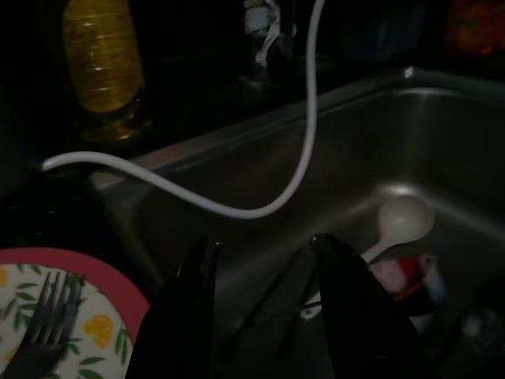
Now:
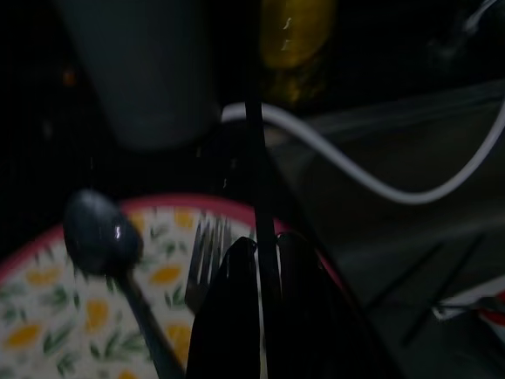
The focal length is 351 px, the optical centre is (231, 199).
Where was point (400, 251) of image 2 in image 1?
[265, 266]
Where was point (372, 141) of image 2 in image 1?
[207, 169]
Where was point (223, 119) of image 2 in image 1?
[43, 170]
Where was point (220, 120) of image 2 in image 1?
[39, 171]
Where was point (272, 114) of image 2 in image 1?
[97, 159]
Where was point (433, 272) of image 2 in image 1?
[296, 278]
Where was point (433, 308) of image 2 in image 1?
[301, 311]
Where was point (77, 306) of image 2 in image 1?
out of view
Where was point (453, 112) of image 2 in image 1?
[271, 132]
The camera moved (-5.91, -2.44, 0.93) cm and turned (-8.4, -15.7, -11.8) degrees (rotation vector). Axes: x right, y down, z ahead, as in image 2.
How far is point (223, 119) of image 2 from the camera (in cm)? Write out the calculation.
Same point in image 1: (43, 170)
Lens distortion: small
Without the rotation = (43, 170) rotated by (8.4, 15.7, 11.8) degrees = (163, 96)
Shift in x = 163 - 223 = -60 px
Pixels from centre = 163 - 231 = -68 px
Depth = (focal length * move right - pixels from centre * move ahead) / shift = (351 * (-5.91) - (-68) * 0.93) / (-60) = (-2074.41 - (-63.24)) / (-60) = -2011.17 / (-60) = 33.5 cm
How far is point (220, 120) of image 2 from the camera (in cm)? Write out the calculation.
Same point in image 1: (39, 171)
Lens distortion: small
Without the rotation = (39, 171) rotated by (8.4, 15.7, 11.8) degrees = (160, 97)
Shift in x = 160 - 220 = -60 px
Pixels from centre = 160 - 231 = -71 px
Depth = (focal length * move right - pixels from centre * move ahead) / shift = (351 * (-5.91) - (-71) * 0.93) / (-60) = (-2074.41 - (-66.03)) / (-60) = -2008.38 / (-60) = 33.5 cm
